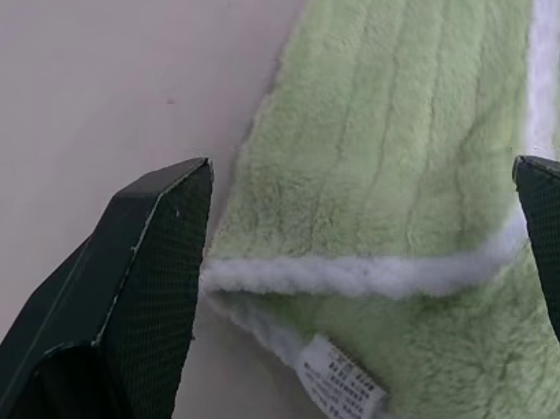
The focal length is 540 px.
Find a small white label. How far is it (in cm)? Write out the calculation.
Position in the image: (341, 384)
Edge pixels: (302, 350), (370, 418)
Size in pixels = √((370 − 302)² + (418 − 350)²) = 96 px
Real size ≈ 2.0 cm
Distance = focal length × real size ÷ size in pixels = 540 × 2.0 ÷ 96 = 11.2 cm
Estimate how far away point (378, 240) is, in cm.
12.3
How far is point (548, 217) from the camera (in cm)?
9.0
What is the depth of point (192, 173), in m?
0.093
